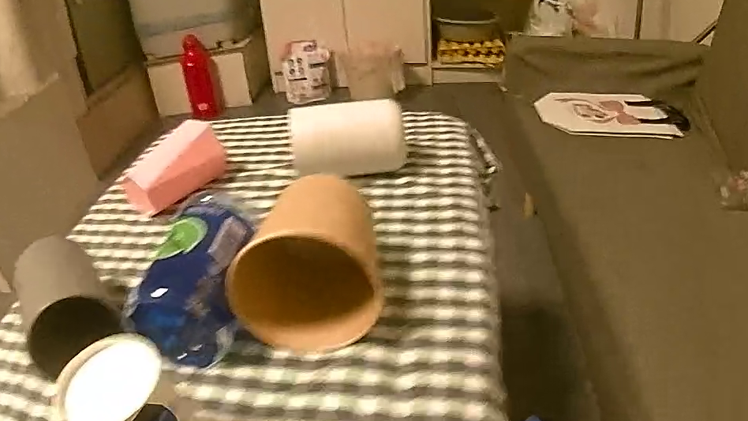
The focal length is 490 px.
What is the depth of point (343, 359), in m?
0.289
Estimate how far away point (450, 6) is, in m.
1.892
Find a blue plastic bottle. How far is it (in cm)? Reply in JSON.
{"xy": [177, 306], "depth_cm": 25.8}
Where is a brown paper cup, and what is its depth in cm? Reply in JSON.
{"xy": [304, 285], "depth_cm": 33.4}
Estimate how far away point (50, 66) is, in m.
1.247
